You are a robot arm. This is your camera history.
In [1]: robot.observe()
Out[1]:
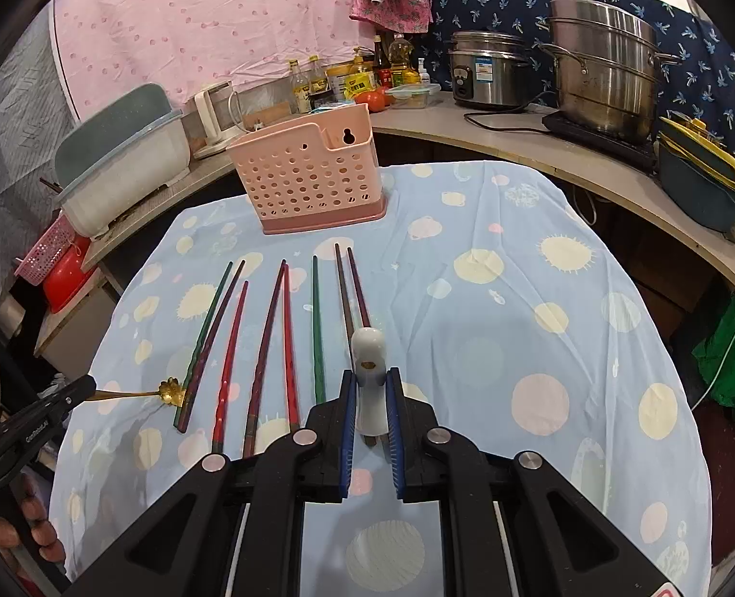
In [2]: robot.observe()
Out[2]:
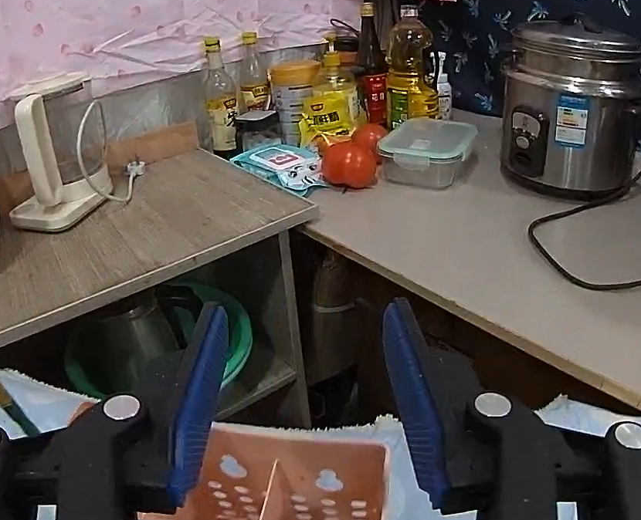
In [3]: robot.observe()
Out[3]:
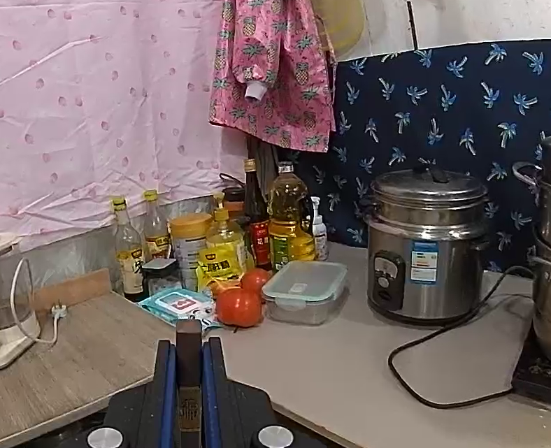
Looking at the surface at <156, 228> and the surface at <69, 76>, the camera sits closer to the surface at <69, 76>.
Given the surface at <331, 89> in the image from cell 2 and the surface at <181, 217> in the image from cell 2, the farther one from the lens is the surface at <331, 89> in the image from cell 2.
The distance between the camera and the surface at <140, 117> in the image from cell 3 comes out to forty inches.
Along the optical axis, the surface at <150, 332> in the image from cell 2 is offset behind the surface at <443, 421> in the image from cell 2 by twenty-six inches.
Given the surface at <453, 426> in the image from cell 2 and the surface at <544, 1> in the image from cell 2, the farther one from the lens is the surface at <544, 1> in the image from cell 2.
